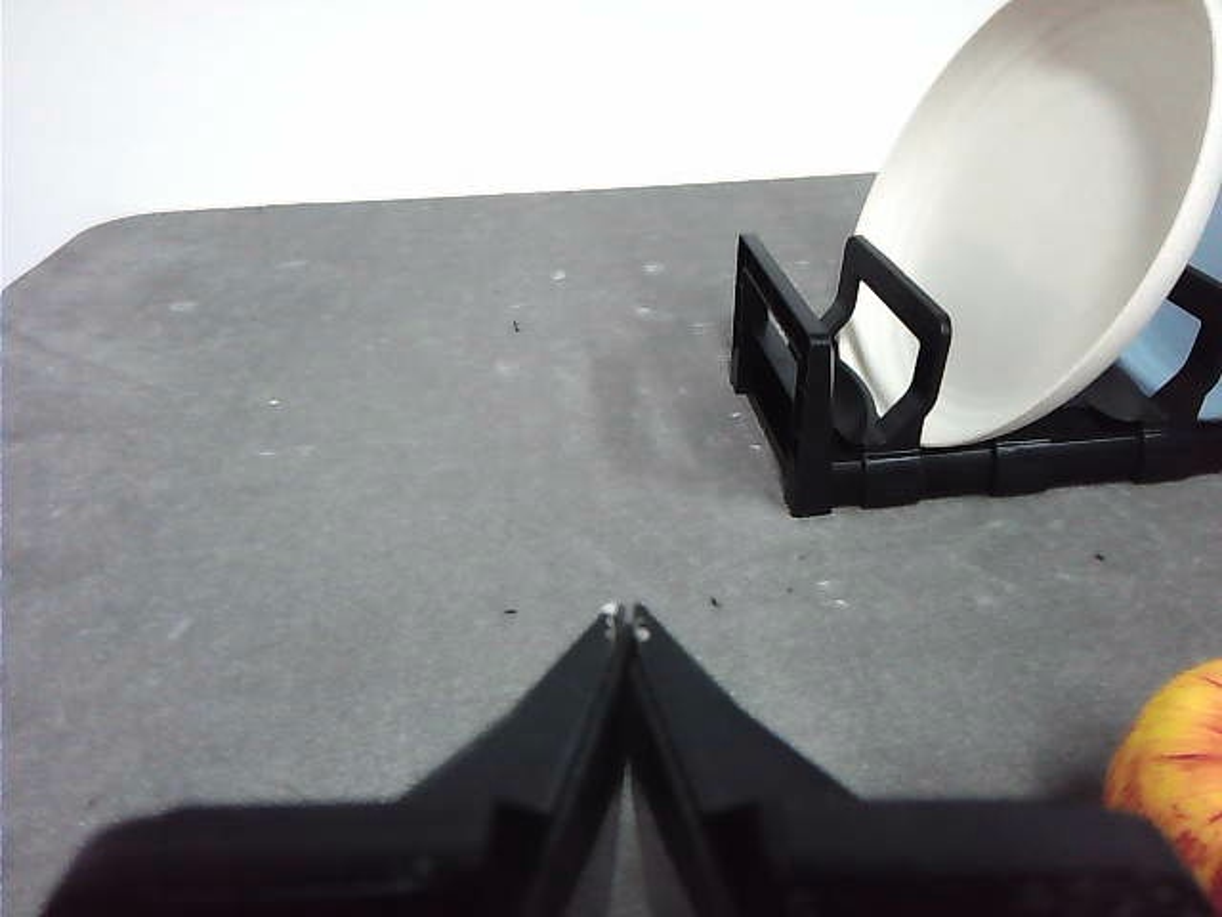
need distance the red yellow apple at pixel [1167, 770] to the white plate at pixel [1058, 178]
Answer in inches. around 10.3in
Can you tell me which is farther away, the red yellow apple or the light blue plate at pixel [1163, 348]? the light blue plate
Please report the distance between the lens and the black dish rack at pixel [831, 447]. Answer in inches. around 13.6in
